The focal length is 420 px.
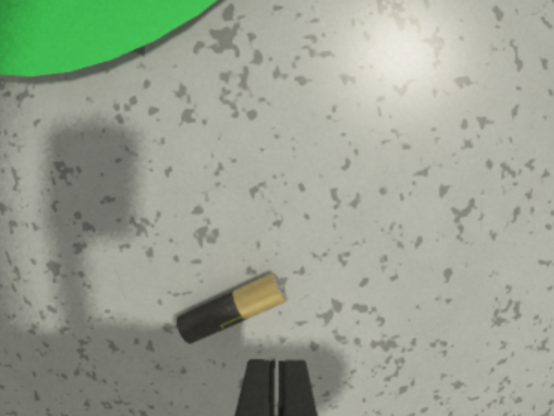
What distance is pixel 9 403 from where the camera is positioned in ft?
0.692

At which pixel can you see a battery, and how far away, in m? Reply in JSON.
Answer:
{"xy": [232, 309], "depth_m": 0.177}

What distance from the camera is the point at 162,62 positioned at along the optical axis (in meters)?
0.165

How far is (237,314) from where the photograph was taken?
17.8cm

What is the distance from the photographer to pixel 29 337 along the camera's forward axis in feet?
0.649

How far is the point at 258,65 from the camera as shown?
16.6cm

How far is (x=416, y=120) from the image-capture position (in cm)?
17.1

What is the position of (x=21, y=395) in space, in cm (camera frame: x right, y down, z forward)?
(-15.8, 11.0, 20.9)

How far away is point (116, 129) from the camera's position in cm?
17.2

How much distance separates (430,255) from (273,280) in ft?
0.241

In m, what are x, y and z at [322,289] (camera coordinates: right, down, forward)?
(0.021, 0.037, 0.190)

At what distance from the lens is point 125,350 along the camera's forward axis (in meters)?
0.199
